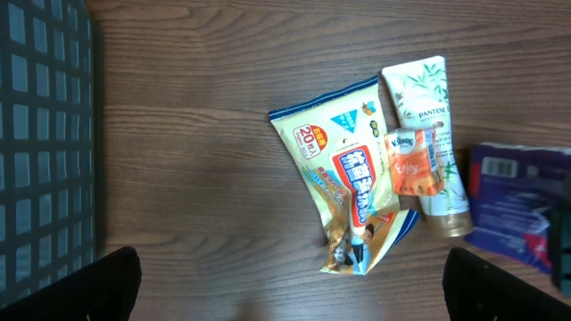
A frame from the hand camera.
If you trim the photo inward from its left edge, which gets cut off first, the snack pouch at pixel x=332, y=127 or the barcode at pixel x=496, y=166?
The snack pouch.
To avoid crossing, the arm entering from the image's right edge should take which object, the barcode at pixel x=496, y=166 or the snack pouch at pixel x=332, y=127?
The barcode.
